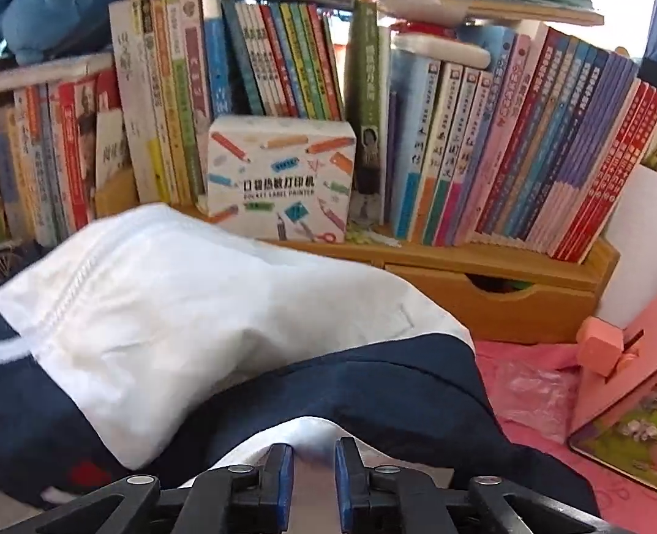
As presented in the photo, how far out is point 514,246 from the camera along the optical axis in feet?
1.46

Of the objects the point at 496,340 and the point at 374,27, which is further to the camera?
the point at 496,340

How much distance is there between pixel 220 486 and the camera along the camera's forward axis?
0.08 m

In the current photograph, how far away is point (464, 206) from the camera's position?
1.329 ft

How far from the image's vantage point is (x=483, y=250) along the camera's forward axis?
429 mm

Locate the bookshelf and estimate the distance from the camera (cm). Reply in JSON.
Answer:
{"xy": [490, 280], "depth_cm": 42.2}

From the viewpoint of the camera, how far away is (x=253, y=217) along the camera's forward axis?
0.38 meters

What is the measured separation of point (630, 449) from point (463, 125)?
305mm

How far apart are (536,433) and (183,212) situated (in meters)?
0.38

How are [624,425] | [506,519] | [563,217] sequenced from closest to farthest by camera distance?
[506,519], [624,425], [563,217]

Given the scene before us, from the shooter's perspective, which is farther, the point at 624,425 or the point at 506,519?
the point at 624,425

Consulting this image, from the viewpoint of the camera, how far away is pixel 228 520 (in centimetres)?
7.1

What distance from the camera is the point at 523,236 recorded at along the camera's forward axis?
0.44m

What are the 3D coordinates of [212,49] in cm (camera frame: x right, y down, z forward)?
(-10.0, -19.6, 36.6)

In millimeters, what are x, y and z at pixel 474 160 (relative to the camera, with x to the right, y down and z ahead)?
(128, -96, 383)

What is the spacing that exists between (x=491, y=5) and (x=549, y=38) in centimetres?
5.8

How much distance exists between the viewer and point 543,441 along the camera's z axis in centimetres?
33.5

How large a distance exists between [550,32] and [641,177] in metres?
0.17
